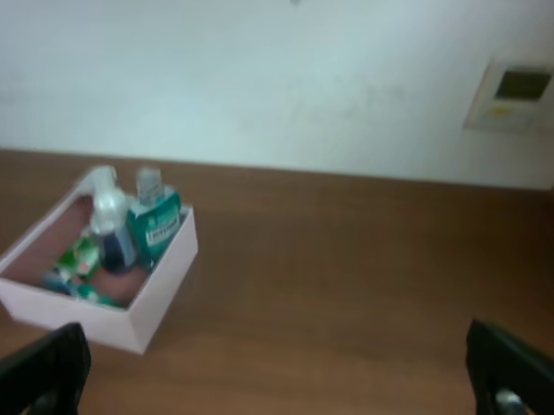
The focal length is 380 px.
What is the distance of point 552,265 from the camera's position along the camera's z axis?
0.642 metres

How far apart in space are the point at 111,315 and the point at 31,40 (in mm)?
557

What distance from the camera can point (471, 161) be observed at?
777 millimetres

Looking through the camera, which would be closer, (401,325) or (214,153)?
(401,325)

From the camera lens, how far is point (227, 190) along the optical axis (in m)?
0.751

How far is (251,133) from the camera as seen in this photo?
764 millimetres

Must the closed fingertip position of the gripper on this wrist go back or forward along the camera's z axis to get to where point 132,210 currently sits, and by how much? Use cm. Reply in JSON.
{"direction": "forward", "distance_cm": 39.2}

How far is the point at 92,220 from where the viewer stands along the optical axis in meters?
0.515

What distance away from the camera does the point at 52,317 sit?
1.530ft

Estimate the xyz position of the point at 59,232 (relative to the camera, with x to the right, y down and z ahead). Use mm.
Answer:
(-324, 37, 547)

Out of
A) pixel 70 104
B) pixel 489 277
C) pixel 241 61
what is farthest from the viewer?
pixel 70 104

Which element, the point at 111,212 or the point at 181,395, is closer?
the point at 181,395

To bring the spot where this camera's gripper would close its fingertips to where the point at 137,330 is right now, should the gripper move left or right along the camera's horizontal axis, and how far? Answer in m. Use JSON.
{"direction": "left", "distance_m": 0.166}

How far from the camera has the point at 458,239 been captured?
68.1 cm

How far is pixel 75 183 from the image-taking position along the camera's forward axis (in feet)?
2.429

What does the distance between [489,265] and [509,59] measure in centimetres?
35.5

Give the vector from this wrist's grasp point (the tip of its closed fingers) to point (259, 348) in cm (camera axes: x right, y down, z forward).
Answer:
(-2.1, 15.3, 40.1)

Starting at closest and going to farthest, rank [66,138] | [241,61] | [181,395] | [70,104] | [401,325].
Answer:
[181,395], [401,325], [241,61], [70,104], [66,138]

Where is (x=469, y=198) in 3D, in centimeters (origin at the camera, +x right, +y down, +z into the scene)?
(39.4, -1.8, 77.5)

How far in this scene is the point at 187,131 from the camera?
0.770 m

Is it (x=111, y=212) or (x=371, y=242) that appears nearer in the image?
(x=111, y=212)

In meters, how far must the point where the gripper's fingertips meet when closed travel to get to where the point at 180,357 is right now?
0.434

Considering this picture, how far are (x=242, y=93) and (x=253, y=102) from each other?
0.025 meters

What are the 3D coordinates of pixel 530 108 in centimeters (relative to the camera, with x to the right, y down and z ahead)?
(46.9, -18.3, 69.8)

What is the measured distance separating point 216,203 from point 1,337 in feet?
1.266

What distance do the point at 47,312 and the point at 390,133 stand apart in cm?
65.0

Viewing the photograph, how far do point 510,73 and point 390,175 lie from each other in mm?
280
